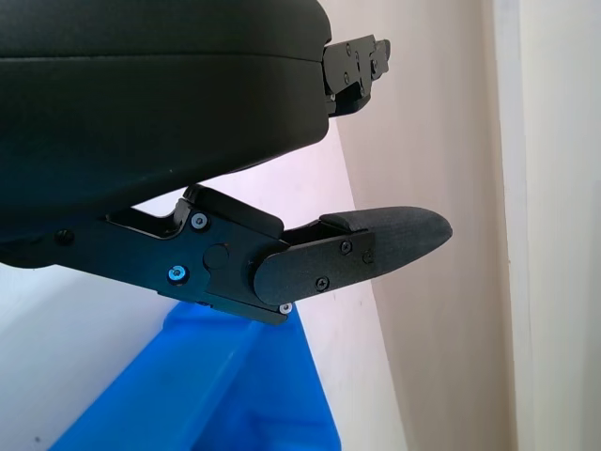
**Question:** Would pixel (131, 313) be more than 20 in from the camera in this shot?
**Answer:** No

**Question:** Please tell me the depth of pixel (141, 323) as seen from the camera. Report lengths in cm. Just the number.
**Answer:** 21.2

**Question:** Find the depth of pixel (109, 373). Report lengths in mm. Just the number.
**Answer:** 193

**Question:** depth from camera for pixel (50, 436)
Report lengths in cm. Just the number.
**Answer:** 16.5

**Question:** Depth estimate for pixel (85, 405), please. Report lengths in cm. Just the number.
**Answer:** 17.9

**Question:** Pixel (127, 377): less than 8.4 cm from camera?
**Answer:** No

